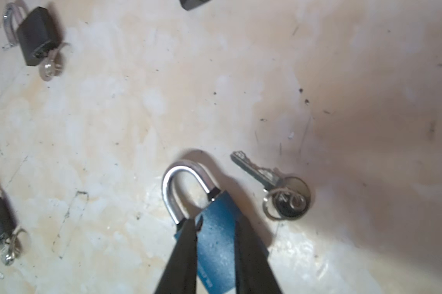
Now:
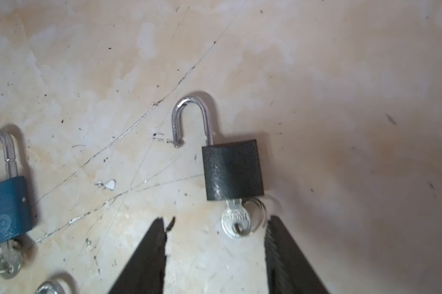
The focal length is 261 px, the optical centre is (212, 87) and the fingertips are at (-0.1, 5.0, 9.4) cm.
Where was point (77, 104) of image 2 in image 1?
out of view
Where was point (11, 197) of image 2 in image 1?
out of view
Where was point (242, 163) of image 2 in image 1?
[30, 28]
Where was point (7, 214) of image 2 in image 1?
out of view
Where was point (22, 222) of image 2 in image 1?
out of view
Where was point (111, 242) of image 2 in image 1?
[2, 131]
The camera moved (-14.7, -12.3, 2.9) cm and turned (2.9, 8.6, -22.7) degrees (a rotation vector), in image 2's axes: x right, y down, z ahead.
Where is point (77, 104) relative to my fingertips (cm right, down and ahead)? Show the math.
In image 1: out of view, so can't triangulate
Depth ≈ 18.5 cm
Right of the camera = (x − centre x) × depth ÷ focal length = (77 − 212) × 18.5 ÷ 261 = -9.6 cm
Down from the camera = (y − centre y) × depth ÷ focal length = (104 − 87) × 18.5 ÷ 261 = 1.2 cm
Offset = (right, down, depth) − fingertips = (-9.6, 1.2, 18.5) − (-0.1, 5.0, 9.4) = (-9.5, -3.8, 9.1) cm
Is that point where the fingertips would close? no
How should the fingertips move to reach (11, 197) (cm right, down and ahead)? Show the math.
In image 1: out of view, so can't triangulate
Depth ≈ 16.9 cm
Right of the camera ≈ -13.1 cm
Down from the camera ≈ 6.7 cm
Offset = (right, down, depth) − fingertips = (-13.1, 6.7, 16.9) − (-0.1, 5.0, 9.4) = (-13.0, 1.7, 7.5) cm
Is that point where the fingertips would close? no
